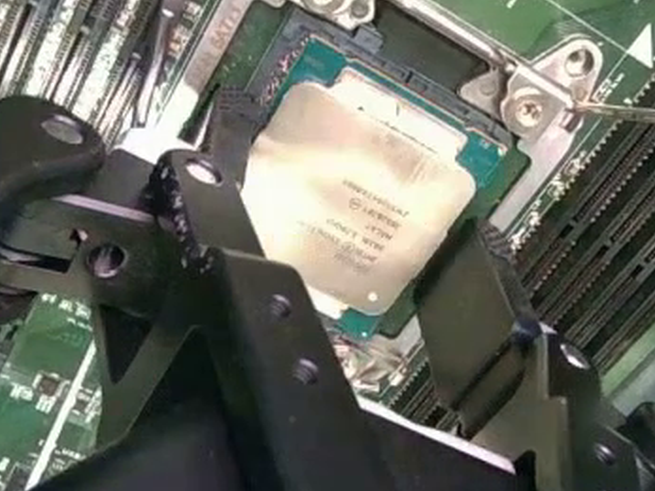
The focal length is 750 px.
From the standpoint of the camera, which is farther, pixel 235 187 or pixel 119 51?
pixel 119 51

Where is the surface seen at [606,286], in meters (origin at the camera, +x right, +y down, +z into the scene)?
(0.064, 0.009, 0.174)

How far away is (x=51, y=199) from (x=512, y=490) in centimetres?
6.9

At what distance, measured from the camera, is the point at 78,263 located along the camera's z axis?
0.336 feet

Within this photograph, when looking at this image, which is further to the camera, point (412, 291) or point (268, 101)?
point (412, 291)

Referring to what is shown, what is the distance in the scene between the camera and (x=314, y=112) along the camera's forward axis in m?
0.139

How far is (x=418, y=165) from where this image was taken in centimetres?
14.5

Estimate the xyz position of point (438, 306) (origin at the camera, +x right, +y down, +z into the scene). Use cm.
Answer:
(2.2, 1.2, 14.9)

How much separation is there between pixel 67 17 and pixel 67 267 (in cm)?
5.9

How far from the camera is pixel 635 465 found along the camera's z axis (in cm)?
9.9

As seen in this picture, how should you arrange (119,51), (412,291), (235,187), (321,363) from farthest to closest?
(412,291)
(119,51)
(235,187)
(321,363)

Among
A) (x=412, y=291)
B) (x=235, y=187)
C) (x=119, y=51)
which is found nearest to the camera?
(x=235, y=187)

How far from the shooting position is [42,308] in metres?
0.171

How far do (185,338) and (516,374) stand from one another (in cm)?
5.6

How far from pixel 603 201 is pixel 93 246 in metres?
0.111

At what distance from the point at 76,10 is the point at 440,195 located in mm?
78

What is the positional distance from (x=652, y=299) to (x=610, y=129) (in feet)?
0.148

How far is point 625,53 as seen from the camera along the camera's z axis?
0.489 feet

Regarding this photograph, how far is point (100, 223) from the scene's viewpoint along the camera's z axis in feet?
0.331

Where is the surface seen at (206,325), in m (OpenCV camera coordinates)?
(-0.014, 0.009, 0.089)

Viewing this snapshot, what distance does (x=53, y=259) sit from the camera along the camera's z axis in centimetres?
10.3

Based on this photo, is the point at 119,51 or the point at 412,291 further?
the point at 412,291

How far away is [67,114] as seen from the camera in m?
0.109
